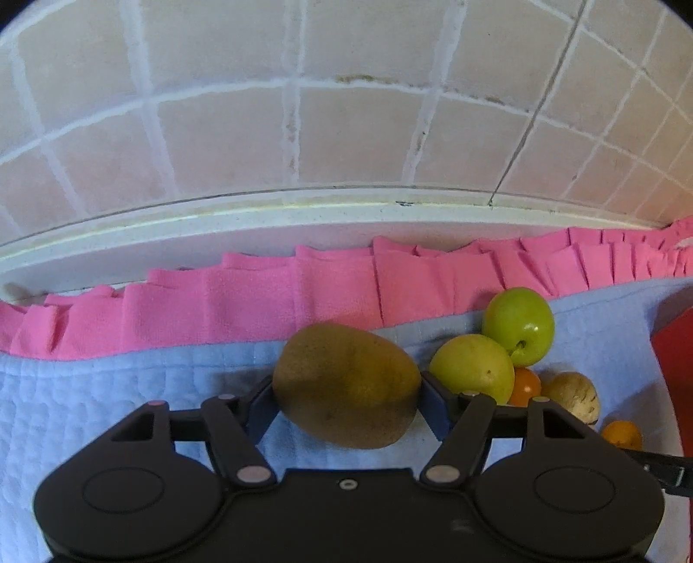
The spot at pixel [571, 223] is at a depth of 24.1 centimetres.
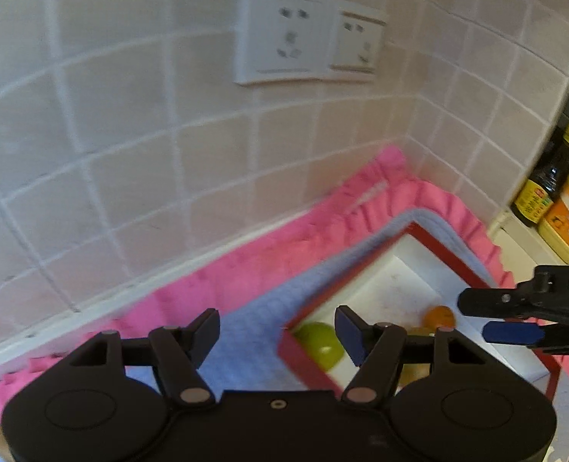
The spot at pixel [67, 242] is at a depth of 19.2 centimetres.
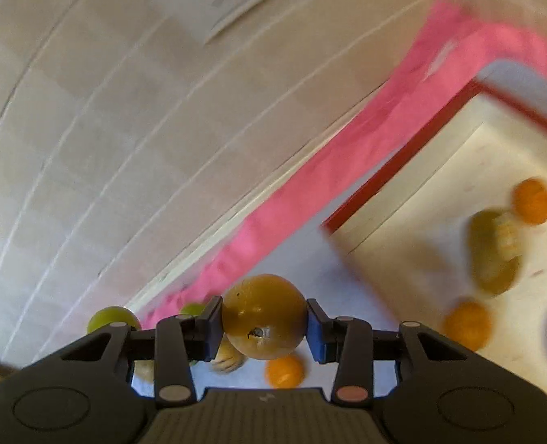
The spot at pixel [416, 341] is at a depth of 7.5 centimetres.
